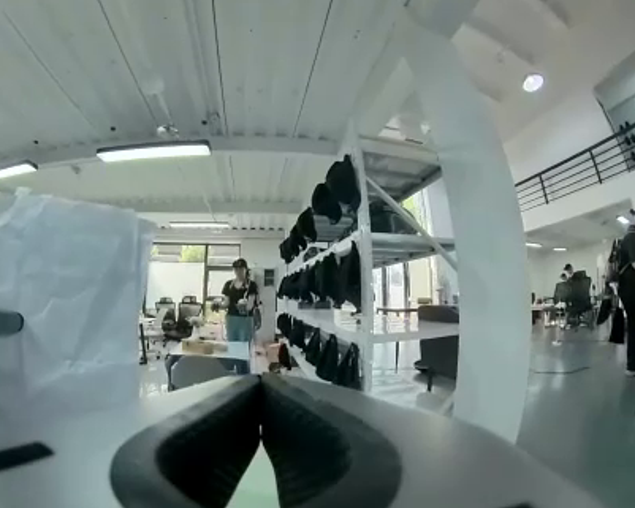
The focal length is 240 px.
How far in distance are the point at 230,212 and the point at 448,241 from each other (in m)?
3.539

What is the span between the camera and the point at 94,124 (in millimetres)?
1576

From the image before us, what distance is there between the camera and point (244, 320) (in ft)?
8.214

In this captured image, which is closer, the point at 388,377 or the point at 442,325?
the point at 442,325

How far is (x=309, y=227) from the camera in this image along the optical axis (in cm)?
164.7

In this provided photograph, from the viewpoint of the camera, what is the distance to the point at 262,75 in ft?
5.263

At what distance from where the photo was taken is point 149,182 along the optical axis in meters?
2.955

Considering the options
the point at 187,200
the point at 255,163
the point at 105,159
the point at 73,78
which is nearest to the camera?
the point at 73,78

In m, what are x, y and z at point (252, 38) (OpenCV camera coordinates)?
(-0.359, -1.473, 1.268)

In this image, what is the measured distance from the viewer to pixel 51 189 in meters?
2.403

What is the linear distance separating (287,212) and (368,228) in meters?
3.336

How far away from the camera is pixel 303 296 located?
1.640 metres

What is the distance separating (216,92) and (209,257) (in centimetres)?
339.8

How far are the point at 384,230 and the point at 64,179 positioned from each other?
14.369 ft

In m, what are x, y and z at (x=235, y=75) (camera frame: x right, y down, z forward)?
(-0.577, -1.422, 1.552)

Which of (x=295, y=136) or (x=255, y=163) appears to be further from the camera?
(x=255, y=163)

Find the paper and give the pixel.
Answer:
[64, 318]

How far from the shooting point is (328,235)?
6.173ft
